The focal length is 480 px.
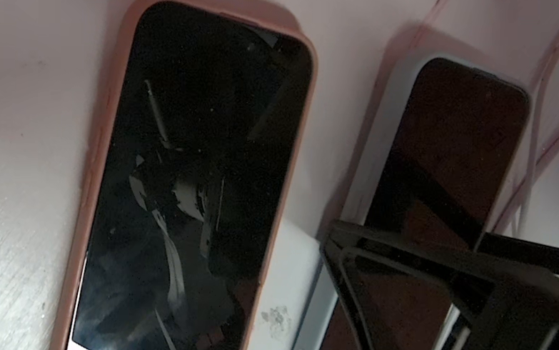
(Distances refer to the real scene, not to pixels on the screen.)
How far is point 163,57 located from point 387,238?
0.107 meters

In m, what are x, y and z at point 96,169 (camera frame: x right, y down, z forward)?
(-0.059, -0.001, 0.149)

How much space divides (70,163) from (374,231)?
12.0cm

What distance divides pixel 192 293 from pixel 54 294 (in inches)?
1.98

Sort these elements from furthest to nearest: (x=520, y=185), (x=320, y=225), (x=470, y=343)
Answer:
(x=520, y=185), (x=320, y=225), (x=470, y=343)

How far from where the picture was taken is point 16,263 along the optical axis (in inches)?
5.74

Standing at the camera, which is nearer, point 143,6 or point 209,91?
point 143,6

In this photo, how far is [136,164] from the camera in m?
0.155

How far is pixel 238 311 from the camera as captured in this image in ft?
0.646

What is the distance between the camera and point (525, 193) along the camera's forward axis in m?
0.301

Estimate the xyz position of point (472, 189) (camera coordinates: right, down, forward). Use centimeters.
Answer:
(8.1, 0.4, 25.7)

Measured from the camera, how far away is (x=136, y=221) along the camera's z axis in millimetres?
161

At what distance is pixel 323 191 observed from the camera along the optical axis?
222mm

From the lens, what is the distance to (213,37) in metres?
0.159

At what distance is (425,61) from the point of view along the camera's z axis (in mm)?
221

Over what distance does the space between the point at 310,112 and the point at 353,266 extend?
60mm

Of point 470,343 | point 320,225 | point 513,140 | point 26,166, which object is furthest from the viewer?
point 513,140

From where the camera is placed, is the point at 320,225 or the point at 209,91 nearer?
the point at 209,91

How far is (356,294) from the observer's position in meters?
0.206

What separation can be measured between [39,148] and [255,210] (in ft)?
0.273

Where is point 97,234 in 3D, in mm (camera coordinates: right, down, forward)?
(-60, 19, 153)

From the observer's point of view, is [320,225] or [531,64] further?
[531,64]

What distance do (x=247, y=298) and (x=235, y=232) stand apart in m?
0.027
